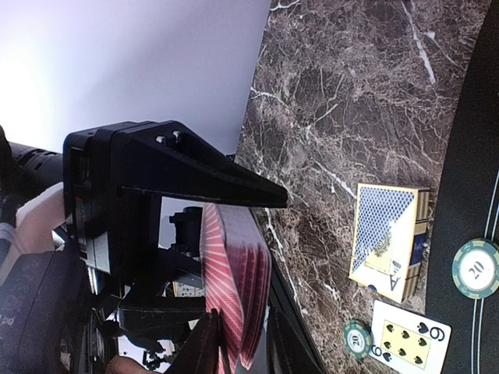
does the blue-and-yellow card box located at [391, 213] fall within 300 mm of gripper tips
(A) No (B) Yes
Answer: (B) Yes
